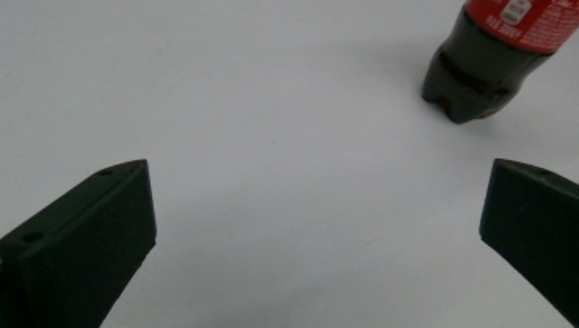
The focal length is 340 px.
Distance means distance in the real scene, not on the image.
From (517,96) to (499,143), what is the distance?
0.07m

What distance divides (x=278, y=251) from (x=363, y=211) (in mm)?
54

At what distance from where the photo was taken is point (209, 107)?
21.3 centimetres

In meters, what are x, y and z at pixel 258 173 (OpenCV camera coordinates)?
(-0.017, 0.005, 0.190)

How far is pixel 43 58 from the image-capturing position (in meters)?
0.21

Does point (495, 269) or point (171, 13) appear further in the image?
point (171, 13)

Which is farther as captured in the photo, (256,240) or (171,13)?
(171,13)

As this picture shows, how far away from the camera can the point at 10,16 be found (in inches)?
8.97

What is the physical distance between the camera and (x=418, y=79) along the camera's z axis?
27.0cm

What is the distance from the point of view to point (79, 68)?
0.696 feet

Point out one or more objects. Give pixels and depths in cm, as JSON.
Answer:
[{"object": "bottle", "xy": [504, 51], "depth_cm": 19.7}]

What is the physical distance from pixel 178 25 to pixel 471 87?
21.2 cm

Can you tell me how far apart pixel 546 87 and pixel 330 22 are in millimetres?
202

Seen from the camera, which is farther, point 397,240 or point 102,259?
point 397,240

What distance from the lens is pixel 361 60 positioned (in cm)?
27.2

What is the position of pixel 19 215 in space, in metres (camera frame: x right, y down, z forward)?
(-0.120, 0.023, 0.153)

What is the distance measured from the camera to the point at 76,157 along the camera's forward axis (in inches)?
6.90

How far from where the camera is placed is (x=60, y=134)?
182mm
